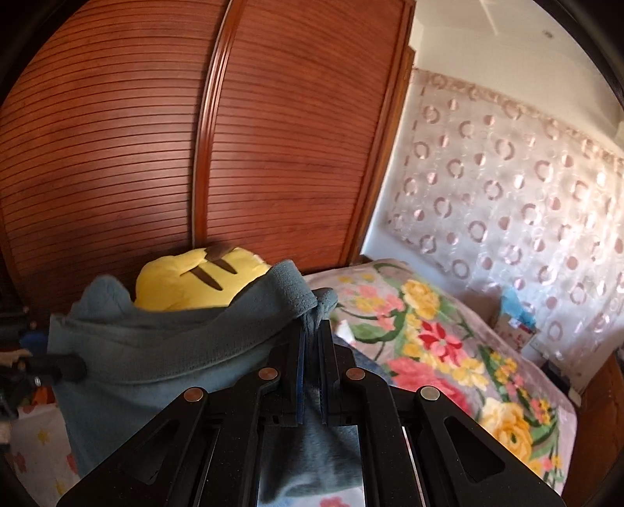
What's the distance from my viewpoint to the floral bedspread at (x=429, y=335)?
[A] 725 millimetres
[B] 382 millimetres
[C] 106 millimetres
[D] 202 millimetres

A

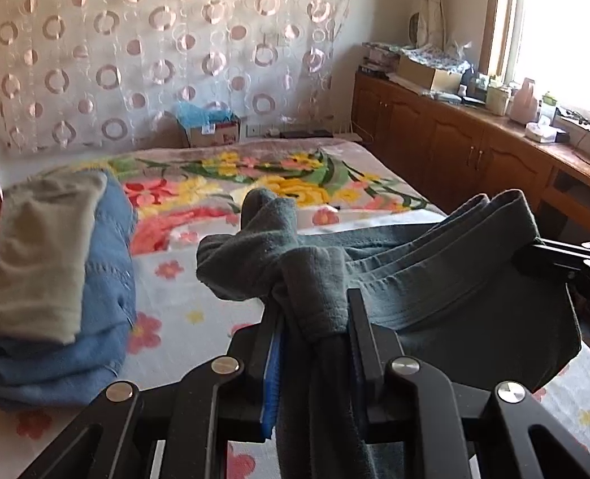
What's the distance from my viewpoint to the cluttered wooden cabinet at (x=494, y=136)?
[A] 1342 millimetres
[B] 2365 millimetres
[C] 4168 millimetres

A

